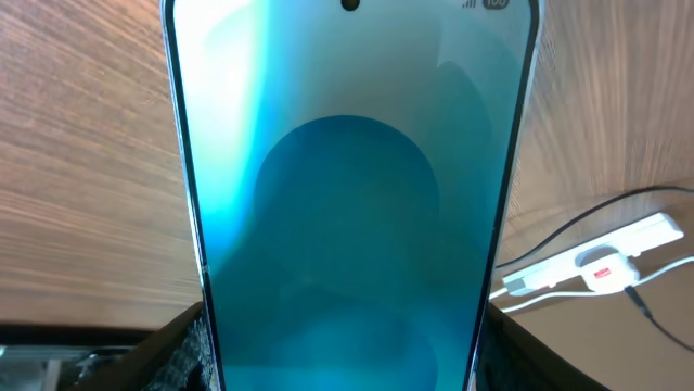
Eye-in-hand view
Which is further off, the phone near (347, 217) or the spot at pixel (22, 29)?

The spot at pixel (22, 29), it's more distant.

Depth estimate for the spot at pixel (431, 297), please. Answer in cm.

I'd estimate 8.4 centimeters.

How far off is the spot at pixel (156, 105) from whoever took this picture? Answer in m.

0.149 meters or so.

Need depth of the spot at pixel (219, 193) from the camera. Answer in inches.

3.0 inches.

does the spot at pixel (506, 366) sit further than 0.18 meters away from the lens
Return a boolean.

False

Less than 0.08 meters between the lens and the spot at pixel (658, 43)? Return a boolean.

False

